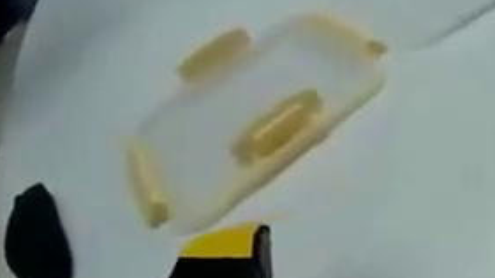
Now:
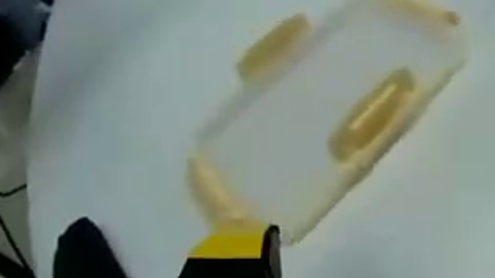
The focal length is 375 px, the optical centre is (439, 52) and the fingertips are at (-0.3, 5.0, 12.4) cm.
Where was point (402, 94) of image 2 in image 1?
[307, 113]
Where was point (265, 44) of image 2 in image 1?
[206, 52]
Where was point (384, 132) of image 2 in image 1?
[290, 144]
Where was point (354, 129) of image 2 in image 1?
[256, 139]
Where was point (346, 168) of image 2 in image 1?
[250, 171]
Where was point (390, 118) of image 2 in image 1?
[295, 133]
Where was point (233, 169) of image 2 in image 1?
[164, 159]
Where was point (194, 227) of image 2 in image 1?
[126, 206]
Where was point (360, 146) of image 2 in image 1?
[263, 155]
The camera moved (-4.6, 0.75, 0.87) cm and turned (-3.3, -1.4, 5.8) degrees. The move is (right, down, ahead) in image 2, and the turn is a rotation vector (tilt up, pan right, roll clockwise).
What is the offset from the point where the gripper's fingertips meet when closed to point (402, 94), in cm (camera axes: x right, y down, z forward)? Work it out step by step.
In image 1: (307, 113)
Lens distortion: too large to triangulate
Depth by eye ≈ 19.4 cm
Right of the camera = (x - centre x) × depth / focal length = (402 - 439) × 19.4 / 375 = -1.9 cm
Down from the camera = (y - centre y) × depth / focal length = (94 - 52) × 19.4 / 375 = 2.2 cm
From the fingertips = (right, down, depth) - fingertips = (-1.9, 2.2, 19.4) - (-0.3, 5.0, 12.4) = (-1.6, -2.8, 7.0) cm
Between the fingers? no
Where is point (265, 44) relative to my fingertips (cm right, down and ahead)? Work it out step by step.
In image 1: (206, 52)
Lens distortion: too large to triangulate
Depth by eye ≈ 22.2 cm
Right of the camera ≈ -11.2 cm
Down from the camera ≈ -0.5 cm
From the fingertips = (right, down, depth) - fingertips = (-11.2, -0.5, 22.2) - (-0.3, 5.0, 12.4) = (-10.9, -5.5, 9.8) cm
Between the fingers? no
